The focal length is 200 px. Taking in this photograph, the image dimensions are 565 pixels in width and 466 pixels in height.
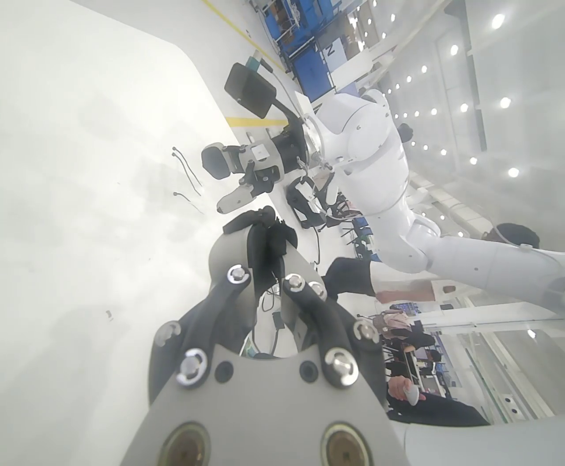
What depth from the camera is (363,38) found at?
514.9cm

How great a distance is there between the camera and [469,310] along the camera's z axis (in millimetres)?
4072

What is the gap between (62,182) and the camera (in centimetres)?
22.2

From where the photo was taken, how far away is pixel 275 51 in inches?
182.67

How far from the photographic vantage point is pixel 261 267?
12.0cm

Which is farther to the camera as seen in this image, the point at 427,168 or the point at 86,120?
the point at 427,168

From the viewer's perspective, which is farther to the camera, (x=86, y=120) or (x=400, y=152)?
(x=400, y=152)

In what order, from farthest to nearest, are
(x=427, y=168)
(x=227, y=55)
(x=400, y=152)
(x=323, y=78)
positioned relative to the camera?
(x=427, y=168)
(x=323, y=78)
(x=227, y=55)
(x=400, y=152)

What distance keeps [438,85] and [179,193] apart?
268.36 inches

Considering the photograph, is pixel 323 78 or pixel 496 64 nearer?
pixel 496 64

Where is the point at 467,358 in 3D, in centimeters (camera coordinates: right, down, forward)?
(423.8, 273.9, 425.6)

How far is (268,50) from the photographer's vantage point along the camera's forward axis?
4.19m

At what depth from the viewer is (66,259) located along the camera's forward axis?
204 millimetres

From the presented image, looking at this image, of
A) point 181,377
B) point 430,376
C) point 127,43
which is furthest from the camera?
point 430,376

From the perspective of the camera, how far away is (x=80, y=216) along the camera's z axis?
0.743ft

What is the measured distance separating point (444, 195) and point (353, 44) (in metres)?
4.47

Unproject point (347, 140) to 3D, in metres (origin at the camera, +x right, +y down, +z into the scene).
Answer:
(0.111, -0.133, 0.287)

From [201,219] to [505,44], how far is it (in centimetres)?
597.1

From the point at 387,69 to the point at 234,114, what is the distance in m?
5.94

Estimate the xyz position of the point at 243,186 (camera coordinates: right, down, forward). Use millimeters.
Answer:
(-41, -66, 287)

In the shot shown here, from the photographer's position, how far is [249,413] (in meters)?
0.05

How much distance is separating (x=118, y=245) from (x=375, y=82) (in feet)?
24.55

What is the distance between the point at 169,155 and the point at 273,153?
21.2 centimetres
